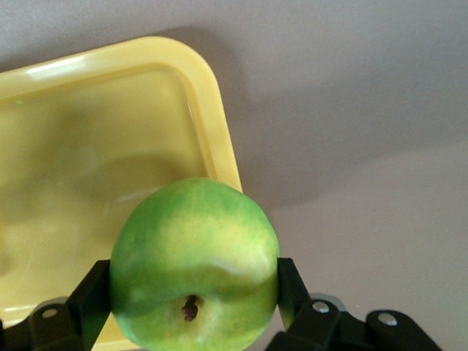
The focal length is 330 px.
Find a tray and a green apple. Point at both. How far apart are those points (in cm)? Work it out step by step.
Tray: at (58, 144), depth ≈ 21.7 cm
Green apple: at (196, 252), depth ≈ 12.6 cm
Offset across the image ≈ 10.8 cm
Depth offset = 21.7 − 12.6 = 9.1 cm
Total distance = √(offset across the image² + depth offset²) = √(10.8² + 9.1²) = 14.1 cm
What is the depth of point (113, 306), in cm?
13.6
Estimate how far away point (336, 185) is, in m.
0.250
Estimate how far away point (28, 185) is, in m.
0.231
